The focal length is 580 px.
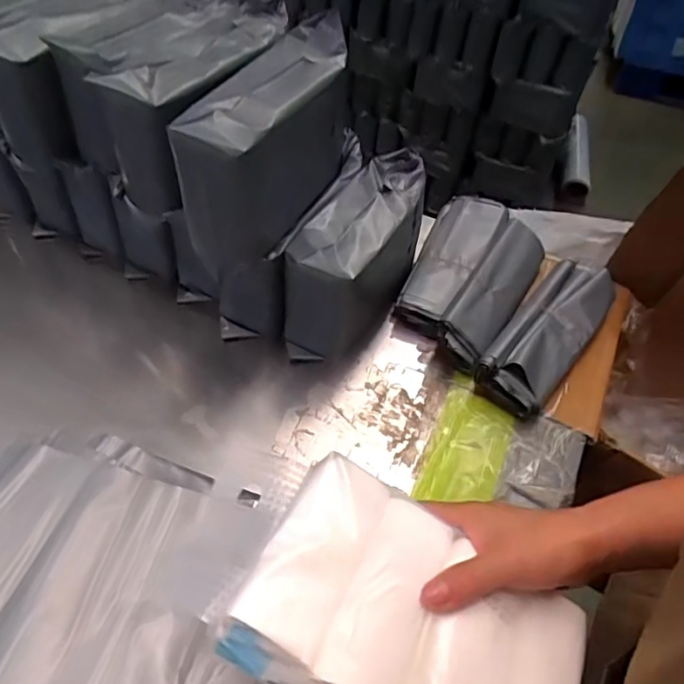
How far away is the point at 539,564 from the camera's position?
1.084 feet

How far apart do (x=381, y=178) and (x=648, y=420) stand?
1.568 ft

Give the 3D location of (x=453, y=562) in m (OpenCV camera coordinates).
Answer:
(0.067, 0.133, 0.347)

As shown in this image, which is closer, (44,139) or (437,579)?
(437,579)

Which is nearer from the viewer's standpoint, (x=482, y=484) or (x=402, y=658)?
(x=402, y=658)

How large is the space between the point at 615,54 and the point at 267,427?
0.79 meters

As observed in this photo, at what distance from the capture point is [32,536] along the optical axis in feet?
1.52

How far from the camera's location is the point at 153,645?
41.5 cm

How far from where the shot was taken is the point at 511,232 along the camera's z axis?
0.61 meters

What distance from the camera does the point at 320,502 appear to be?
1.130ft

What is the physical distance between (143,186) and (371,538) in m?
0.40

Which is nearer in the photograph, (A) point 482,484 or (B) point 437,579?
(B) point 437,579

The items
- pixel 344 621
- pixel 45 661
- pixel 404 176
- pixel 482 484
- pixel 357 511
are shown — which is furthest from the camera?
pixel 404 176

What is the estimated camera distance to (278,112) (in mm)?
479

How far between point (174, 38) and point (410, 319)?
0.36 meters

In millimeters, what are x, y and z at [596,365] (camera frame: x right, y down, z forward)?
(274, 25, 620)

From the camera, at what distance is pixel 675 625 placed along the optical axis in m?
0.26

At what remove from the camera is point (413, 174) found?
0.57 meters

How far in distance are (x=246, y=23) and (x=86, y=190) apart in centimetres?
23.8

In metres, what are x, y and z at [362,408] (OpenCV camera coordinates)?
(0.020, 0.065, 0.566)

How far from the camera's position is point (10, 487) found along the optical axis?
482 millimetres

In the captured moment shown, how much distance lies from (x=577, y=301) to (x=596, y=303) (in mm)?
21

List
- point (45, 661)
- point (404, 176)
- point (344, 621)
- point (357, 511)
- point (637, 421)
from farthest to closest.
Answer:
point (637, 421) > point (404, 176) > point (45, 661) > point (357, 511) > point (344, 621)
